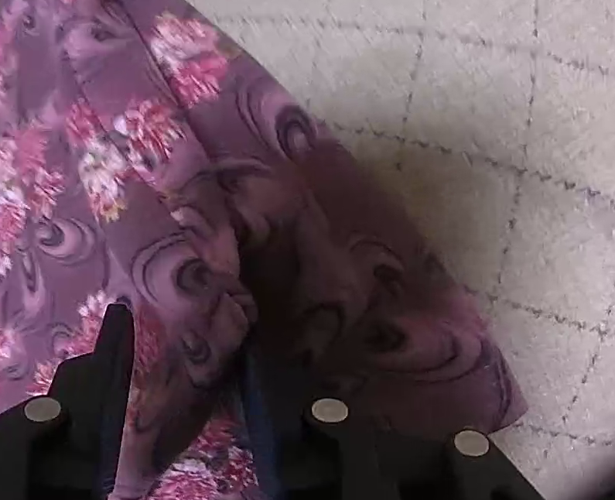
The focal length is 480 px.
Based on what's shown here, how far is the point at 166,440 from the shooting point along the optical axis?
109 millimetres

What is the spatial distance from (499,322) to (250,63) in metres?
0.116

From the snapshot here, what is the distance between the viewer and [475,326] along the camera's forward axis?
0.125 metres

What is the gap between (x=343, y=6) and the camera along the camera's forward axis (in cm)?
14.6

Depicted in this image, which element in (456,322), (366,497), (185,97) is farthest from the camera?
(185,97)

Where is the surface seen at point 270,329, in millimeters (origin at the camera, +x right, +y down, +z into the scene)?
(-10, 23, 134)

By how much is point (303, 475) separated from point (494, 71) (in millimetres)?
115

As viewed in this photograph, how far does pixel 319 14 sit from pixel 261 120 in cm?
4.5

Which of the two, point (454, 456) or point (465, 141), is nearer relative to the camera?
point (454, 456)

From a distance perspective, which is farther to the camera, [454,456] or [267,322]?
[267,322]

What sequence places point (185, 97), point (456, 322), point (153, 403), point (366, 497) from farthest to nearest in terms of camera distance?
1. point (185, 97)
2. point (456, 322)
3. point (153, 403)
4. point (366, 497)

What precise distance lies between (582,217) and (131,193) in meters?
0.127

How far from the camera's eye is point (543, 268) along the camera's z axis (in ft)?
0.393

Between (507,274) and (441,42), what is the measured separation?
0.229 feet

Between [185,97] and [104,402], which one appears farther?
[185,97]

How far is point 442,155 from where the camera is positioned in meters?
0.133

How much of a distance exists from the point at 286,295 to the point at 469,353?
0.055 meters

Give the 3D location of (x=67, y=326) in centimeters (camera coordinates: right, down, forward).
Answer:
(-8.3, 2.9, 15.2)

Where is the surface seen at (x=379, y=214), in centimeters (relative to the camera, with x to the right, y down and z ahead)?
(2.1, -1.0, 13.5)

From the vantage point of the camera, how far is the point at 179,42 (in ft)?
0.519

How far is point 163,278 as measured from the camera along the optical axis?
0.111 metres

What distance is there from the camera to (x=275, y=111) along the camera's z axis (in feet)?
0.484

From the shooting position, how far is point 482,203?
128 millimetres
